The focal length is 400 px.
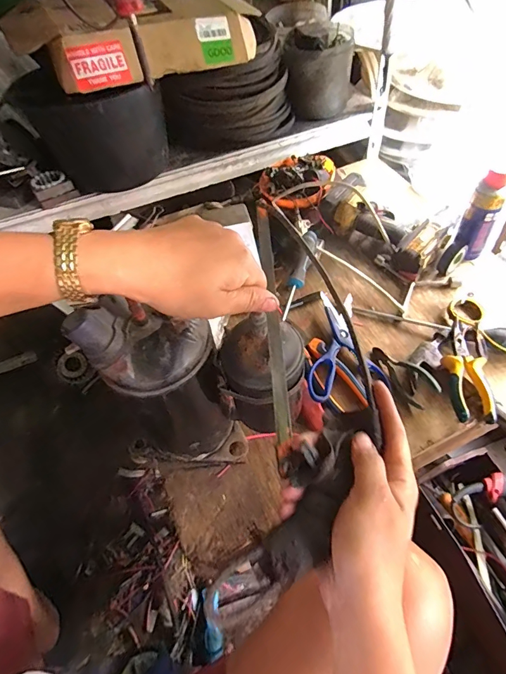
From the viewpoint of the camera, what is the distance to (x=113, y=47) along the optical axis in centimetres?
54.5

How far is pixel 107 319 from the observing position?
1.193 feet

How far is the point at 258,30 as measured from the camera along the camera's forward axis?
0.724m

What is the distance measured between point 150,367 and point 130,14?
1.254 ft

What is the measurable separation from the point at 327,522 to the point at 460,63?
1057mm

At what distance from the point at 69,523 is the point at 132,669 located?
374mm

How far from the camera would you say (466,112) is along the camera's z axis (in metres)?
0.837

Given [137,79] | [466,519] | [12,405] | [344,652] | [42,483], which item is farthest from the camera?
[12,405]

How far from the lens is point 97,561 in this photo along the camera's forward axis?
0.789 m

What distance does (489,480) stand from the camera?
2.175 ft

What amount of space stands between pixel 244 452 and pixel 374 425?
0.262 metres

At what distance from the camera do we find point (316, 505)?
0.277 meters

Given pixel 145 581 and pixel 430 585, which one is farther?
pixel 145 581

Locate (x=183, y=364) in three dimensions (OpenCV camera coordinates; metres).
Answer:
(-0.063, 0.024, 0.371)

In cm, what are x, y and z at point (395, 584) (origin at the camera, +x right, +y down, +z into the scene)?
(8.5, 14.6, 24.2)

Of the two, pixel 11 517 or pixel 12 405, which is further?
pixel 12 405

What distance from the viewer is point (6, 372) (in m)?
1.009

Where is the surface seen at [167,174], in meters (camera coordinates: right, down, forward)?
(-0.164, -0.316, 0.766)

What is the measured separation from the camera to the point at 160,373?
360mm

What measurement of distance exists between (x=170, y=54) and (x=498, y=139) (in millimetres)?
697

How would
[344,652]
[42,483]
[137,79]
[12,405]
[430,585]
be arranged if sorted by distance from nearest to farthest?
[344,652] < [430,585] < [137,79] < [42,483] < [12,405]

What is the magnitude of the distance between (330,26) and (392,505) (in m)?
0.915

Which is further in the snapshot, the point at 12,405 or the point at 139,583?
the point at 12,405
